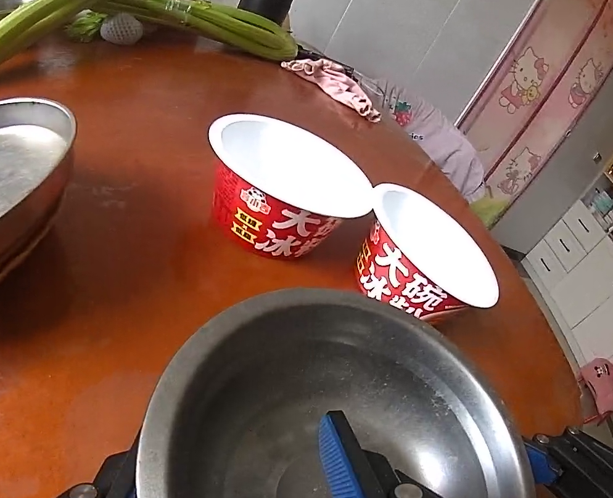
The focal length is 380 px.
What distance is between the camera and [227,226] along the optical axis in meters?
0.226

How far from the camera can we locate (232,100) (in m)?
0.413

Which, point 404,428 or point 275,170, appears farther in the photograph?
point 275,170

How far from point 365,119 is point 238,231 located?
1.499 ft

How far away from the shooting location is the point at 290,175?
0.280 m

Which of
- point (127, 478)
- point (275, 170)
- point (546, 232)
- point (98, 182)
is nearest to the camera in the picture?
point (127, 478)

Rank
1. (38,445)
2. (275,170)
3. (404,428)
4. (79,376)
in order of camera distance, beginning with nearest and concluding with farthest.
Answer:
1. (38,445)
2. (79,376)
3. (404,428)
4. (275,170)

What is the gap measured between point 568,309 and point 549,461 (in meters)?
3.099

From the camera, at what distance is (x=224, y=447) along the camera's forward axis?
0.114 metres

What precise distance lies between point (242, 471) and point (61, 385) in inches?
3.19

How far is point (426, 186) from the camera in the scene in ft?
1.612

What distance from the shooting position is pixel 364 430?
14.8cm

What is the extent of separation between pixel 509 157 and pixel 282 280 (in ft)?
6.968

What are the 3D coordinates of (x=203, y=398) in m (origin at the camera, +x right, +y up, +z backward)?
(-0.030, -0.043, -0.102)

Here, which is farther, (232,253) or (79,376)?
(232,253)

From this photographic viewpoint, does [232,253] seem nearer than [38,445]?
No

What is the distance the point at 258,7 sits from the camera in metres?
0.655

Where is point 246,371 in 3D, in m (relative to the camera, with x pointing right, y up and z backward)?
(-0.020, -0.042, -0.123)

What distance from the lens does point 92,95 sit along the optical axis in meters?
0.306

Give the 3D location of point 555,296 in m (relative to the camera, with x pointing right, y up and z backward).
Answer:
(2.045, -0.263, -2.591)

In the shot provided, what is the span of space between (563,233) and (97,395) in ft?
10.776

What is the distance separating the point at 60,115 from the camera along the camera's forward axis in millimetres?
157

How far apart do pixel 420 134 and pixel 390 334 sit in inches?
51.67
